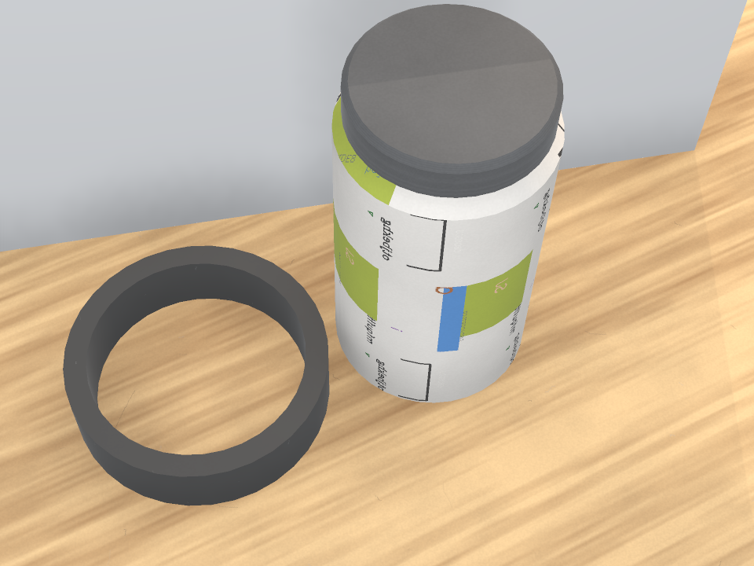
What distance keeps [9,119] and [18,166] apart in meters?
0.026

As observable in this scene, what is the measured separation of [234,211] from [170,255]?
0.147ft

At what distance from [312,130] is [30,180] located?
0.104 metres

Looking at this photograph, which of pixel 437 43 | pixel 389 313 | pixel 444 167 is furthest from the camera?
pixel 389 313

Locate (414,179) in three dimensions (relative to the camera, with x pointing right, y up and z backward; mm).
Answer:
(10, 29, -365)

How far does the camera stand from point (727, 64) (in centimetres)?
56.5

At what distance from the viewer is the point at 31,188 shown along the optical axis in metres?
0.479

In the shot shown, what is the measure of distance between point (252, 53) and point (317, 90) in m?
0.032

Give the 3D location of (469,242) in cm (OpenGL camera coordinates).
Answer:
(2.7, 1.2, -38.4)

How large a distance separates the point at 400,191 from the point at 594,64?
14.0cm

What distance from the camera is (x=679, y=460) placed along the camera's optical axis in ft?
1.523

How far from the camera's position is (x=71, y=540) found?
1.458ft

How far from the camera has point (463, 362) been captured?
1.463 feet

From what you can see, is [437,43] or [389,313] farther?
[389,313]

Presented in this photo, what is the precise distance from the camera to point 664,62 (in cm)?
48.8

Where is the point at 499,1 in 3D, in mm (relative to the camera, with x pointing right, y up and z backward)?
(41, 95, -443)

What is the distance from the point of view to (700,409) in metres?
0.475

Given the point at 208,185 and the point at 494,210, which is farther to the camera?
the point at 208,185

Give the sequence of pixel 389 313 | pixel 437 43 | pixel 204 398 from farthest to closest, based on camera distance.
1. pixel 204 398
2. pixel 389 313
3. pixel 437 43

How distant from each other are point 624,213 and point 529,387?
0.089 m

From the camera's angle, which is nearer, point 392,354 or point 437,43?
point 437,43

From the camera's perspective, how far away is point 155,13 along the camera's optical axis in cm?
41.8

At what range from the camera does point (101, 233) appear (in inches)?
20.07
